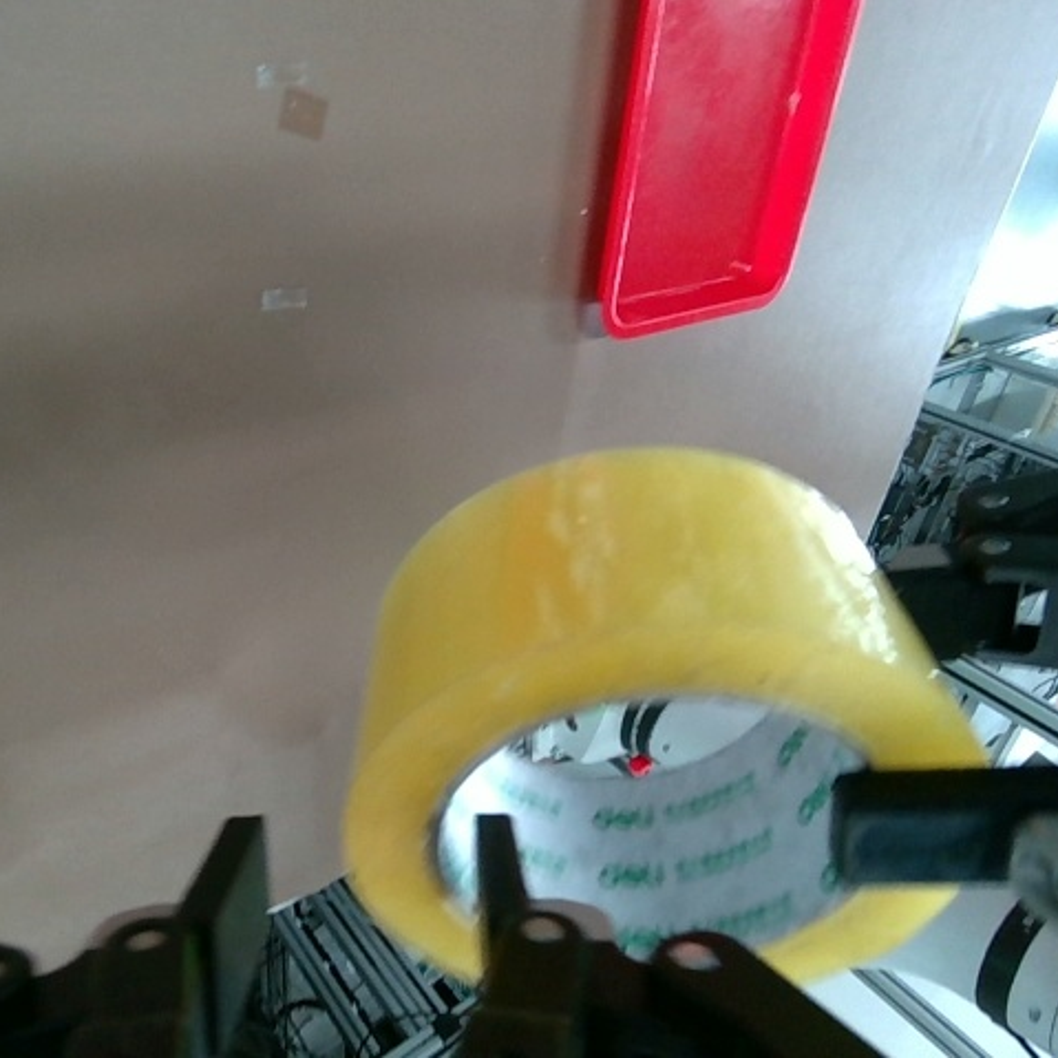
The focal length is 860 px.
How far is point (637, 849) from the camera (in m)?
0.250
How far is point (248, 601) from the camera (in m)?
0.676
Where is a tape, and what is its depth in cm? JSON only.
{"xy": [688, 577], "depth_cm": 16.9}
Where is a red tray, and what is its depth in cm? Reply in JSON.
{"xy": [736, 76], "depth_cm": 72.4}
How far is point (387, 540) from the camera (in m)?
0.737
